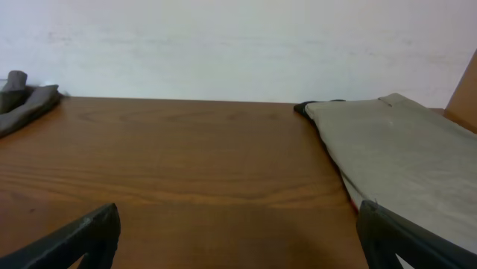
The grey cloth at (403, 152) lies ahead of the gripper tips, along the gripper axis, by 241 mm.
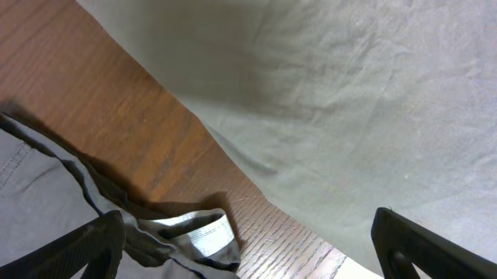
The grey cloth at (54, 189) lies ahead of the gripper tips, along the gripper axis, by 125 mm.
